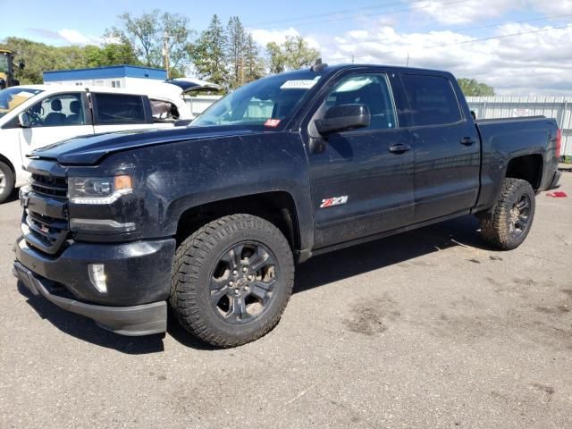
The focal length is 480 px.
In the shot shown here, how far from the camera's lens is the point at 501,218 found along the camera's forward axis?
5230 millimetres

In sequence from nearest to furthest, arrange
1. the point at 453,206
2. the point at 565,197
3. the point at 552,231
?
the point at 453,206 → the point at 552,231 → the point at 565,197

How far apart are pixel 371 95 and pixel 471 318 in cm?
198

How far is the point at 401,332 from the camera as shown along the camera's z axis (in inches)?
138

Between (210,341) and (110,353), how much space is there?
2.20 feet

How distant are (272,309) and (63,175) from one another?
1.56 meters

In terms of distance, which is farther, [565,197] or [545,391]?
[565,197]

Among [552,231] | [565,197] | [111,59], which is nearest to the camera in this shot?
[552,231]

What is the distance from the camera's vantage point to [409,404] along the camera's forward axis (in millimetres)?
2621

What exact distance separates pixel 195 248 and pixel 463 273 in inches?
119

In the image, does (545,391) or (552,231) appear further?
(552,231)

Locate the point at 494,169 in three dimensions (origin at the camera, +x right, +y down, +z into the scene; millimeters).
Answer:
(2147, -464, 4938)

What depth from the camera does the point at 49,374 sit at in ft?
9.32

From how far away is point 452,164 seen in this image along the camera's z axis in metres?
4.46

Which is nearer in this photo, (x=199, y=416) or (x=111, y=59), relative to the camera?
(x=199, y=416)

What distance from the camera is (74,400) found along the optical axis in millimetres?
2602

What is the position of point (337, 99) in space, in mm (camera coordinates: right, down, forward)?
(411, -918, 3836)

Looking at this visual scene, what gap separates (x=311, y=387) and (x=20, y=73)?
219ft

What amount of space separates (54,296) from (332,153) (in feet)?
6.77

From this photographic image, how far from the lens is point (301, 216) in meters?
3.36

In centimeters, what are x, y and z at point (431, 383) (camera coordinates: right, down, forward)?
(86, 100, 283)

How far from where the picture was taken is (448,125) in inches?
178

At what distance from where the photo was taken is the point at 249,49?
65.2 meters
